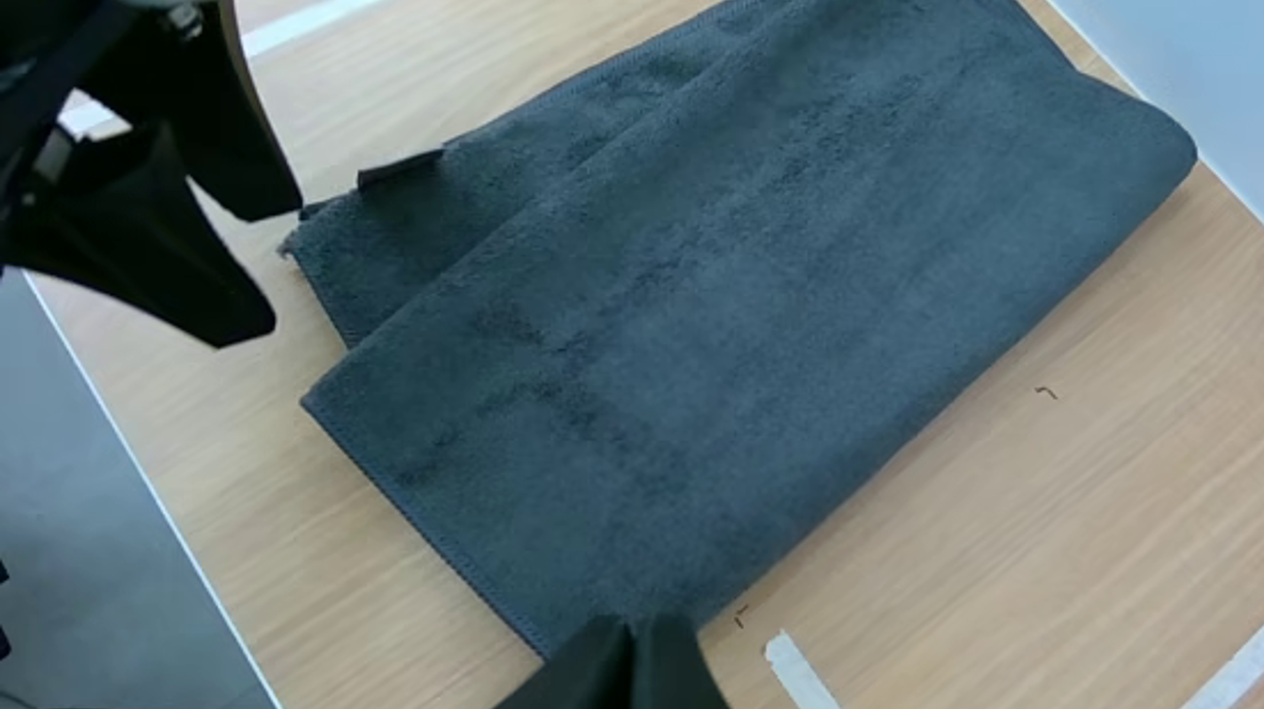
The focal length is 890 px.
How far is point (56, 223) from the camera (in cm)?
20.6
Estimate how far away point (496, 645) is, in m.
0.306
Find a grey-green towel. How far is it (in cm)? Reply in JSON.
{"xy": [645, 322], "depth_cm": 35.2}
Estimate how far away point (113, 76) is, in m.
0.236
